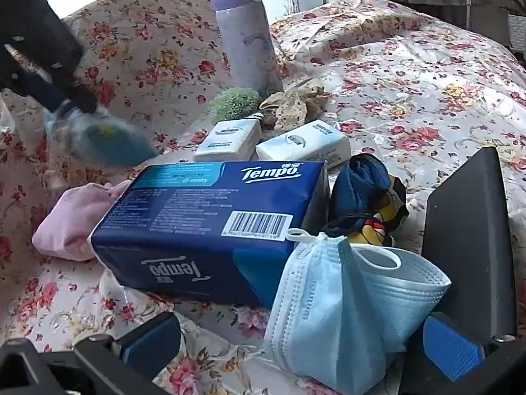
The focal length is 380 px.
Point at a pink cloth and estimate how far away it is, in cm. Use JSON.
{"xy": [74, 215], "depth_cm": 27.9}
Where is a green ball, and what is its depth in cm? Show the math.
Position in the image: (234, 101)
Endpoints: (208, 108), (261, 99)
Size in pixels = √((261 - 208)² + (108 - 99)²) = 54 px
True size ≈ 6.1 cm
Depth = focal length × true size / size in pixels = 380 × 6.1 / 54 = 42.9 cm
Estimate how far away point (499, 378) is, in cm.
6.7
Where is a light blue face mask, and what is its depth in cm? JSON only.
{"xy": [345, 309], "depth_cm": 16.8}
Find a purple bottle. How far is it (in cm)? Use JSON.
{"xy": [244, 35], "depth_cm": 40.8}
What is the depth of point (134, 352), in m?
0.091
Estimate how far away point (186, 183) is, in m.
0.258
